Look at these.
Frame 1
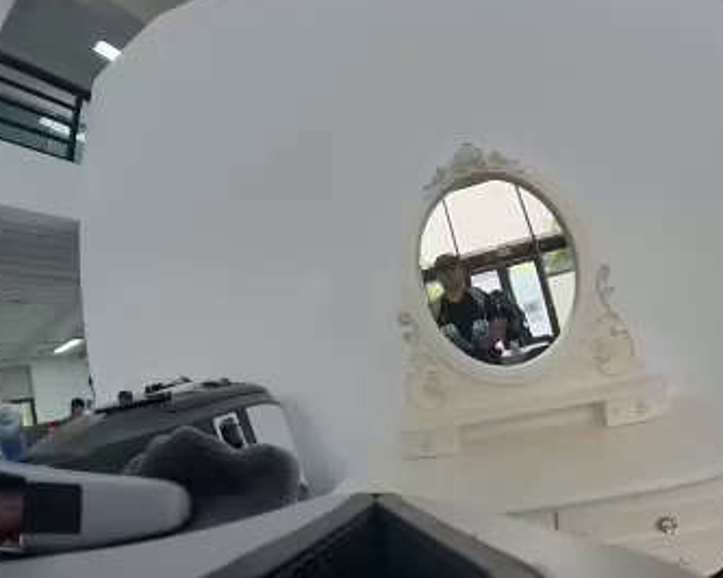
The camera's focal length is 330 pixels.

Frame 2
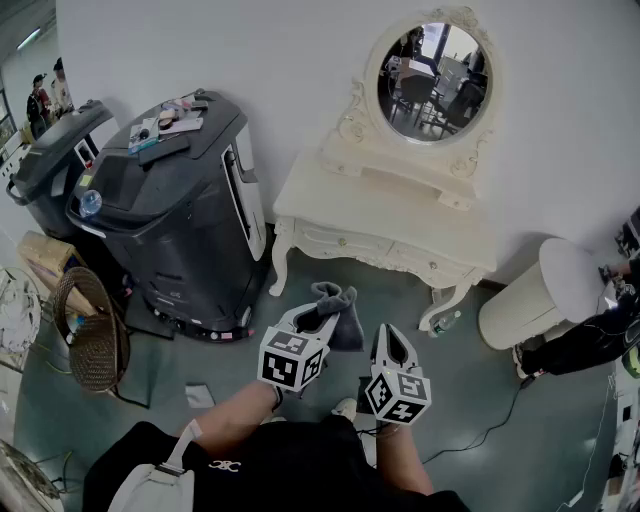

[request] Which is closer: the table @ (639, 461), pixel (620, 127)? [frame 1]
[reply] table @ (639, 461)
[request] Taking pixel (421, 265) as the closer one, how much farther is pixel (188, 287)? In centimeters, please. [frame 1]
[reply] 31.4
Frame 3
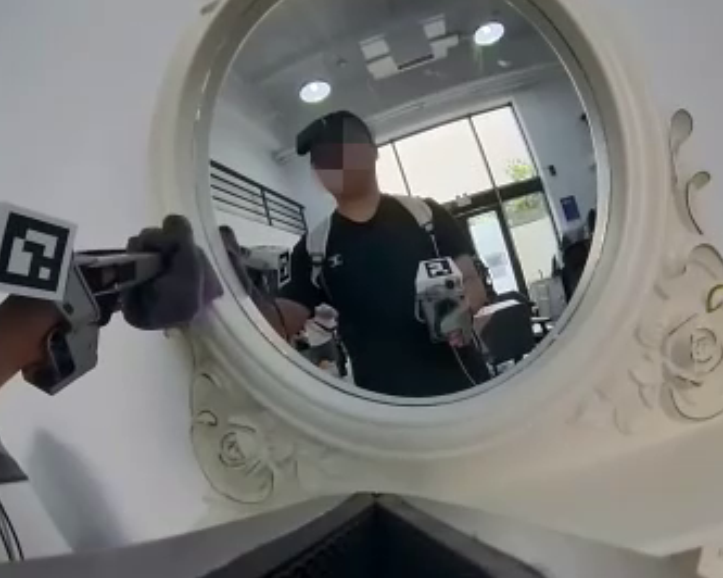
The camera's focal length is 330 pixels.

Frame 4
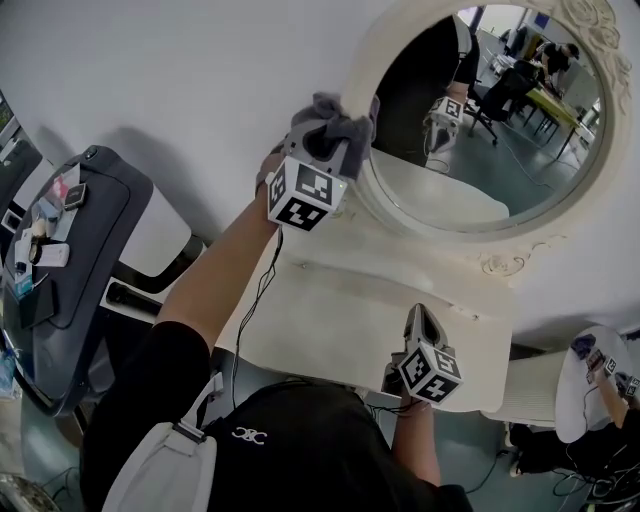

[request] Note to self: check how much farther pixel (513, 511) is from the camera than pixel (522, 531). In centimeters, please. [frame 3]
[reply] 17.7
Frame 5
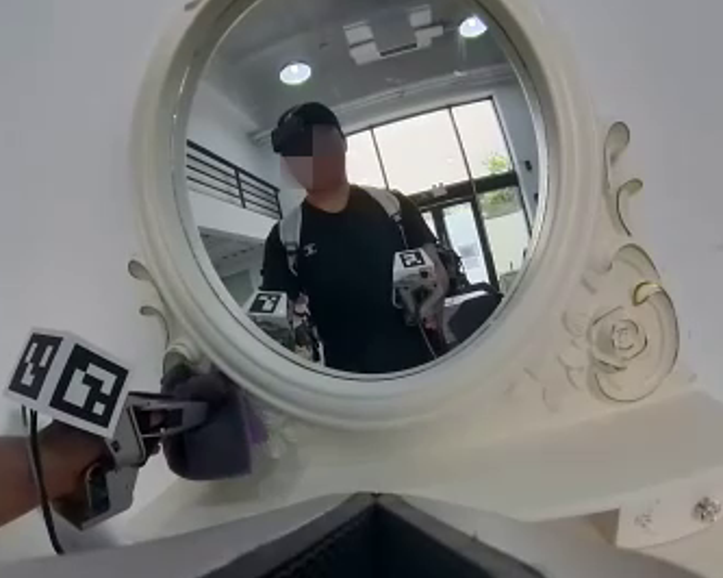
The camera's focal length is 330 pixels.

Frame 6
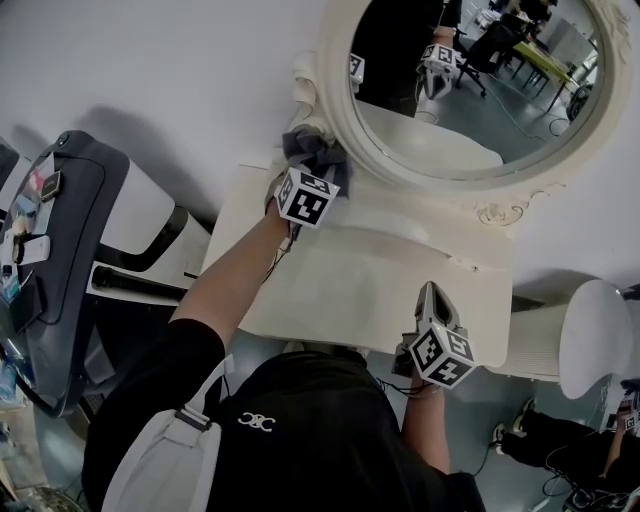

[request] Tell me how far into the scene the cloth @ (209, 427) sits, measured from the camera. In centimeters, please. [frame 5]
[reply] 32.5
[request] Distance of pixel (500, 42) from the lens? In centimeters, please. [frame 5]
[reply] 32.8
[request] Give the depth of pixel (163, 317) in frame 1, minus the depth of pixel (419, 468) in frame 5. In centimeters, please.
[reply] 102.1
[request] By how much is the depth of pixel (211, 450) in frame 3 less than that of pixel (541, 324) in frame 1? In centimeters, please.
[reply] 49.3
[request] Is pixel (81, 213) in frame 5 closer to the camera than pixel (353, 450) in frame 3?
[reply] No.
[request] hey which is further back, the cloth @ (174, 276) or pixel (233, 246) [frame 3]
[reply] pixel (233, 246)
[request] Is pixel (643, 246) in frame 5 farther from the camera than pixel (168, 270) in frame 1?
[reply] No.
